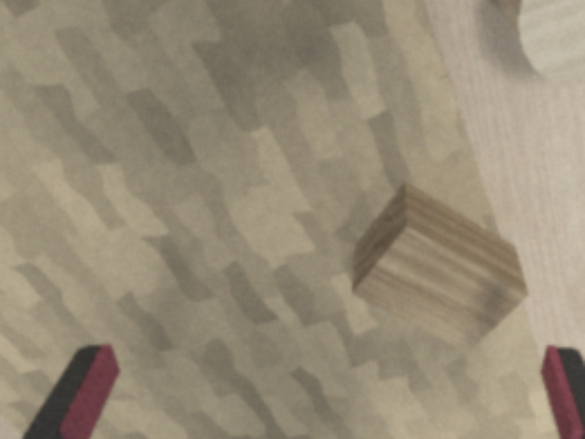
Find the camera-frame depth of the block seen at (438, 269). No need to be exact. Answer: 18 cm
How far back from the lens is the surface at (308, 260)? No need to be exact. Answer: 22 cm
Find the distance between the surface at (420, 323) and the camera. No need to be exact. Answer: 20 cm
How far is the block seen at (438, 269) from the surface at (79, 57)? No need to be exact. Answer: 12 cm
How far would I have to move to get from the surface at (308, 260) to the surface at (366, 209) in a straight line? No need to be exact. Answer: 3 cm
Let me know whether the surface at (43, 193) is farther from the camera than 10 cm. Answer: yep
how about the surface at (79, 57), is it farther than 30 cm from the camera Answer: nope
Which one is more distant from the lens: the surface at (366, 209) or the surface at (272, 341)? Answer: the surface at (272, 341)
